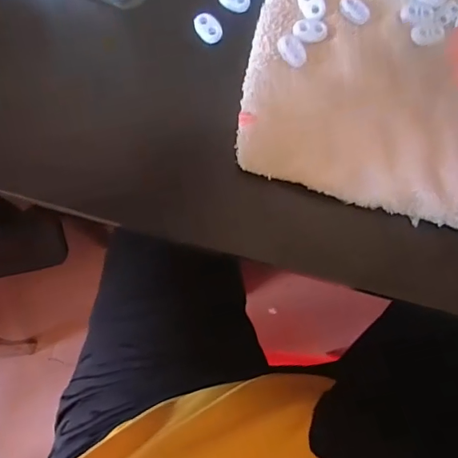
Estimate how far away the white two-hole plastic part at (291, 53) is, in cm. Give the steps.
Endpoints: (284, 35), (301, 66)
Real size ~ 2.3 cm
Apparent size = sqrt((301 - 284)**2 + (66 - 35)**2) = 35 px
Focal length ~ 480 px
Distance = focal length * real size / apparent size = 480 * 2.3 / 35 = 31.5 cm
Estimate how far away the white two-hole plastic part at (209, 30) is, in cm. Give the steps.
Endpoints: (208, 13), (208, 44)
Real size ~ 2.1 cm
Apparent size = 44 - 13 = 31 px
Distance = focal length * real size / apparent size = 480 * 2.1 / 31 = 32.5 cm
